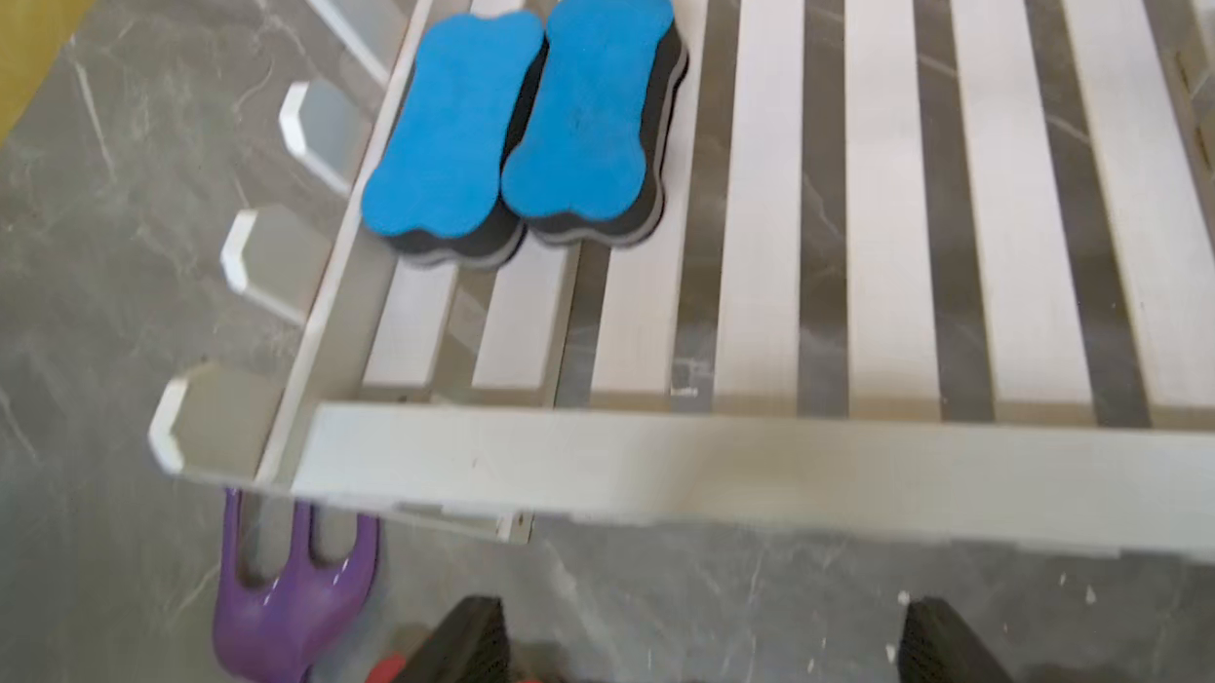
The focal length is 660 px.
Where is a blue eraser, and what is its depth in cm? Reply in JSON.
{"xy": [433, 208], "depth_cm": 17.0}
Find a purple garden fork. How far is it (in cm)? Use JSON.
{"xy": [277, 623], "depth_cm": 27.5}
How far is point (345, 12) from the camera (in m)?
0.179
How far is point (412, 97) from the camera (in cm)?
18.8
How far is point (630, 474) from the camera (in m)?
0.141
